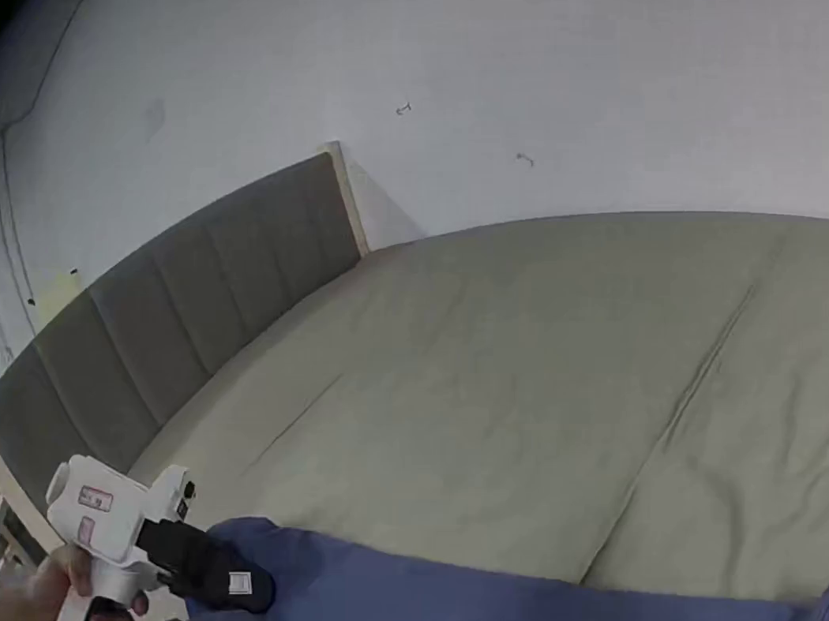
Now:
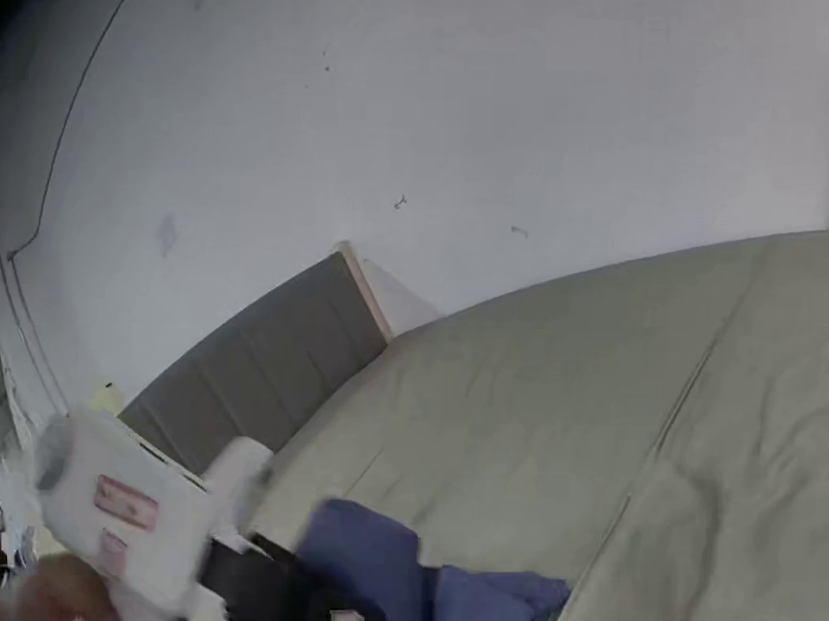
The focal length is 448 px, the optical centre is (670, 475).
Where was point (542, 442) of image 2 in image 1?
[528, 400]
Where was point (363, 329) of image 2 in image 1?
[338, 238]
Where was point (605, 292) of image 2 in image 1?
[611, 240]
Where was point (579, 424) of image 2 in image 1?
[574, 386]
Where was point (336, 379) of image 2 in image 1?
[301, 289]
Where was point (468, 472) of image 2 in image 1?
[436, 422]
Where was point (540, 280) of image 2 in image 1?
[537, 216]
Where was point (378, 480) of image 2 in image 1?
[329, 415]
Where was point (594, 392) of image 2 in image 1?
[594, 350]
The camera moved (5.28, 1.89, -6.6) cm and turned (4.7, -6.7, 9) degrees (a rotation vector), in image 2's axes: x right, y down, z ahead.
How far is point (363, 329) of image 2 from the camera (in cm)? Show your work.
In image 1: (338, 238)
Lens distortion: too large to triangulate
Depth by eye ~ 115.9 cm
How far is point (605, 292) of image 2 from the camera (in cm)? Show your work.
In image 1: (611, 240)
Lens distortion: too large to triangulate
Depth by eye ~ 91.4 cm
